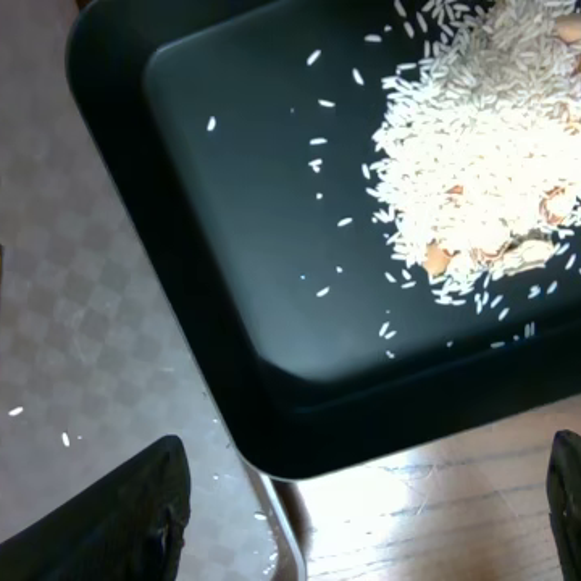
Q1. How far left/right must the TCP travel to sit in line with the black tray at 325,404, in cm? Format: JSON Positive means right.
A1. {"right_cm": -1.6}

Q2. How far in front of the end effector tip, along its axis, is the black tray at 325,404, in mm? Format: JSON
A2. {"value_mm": 127}

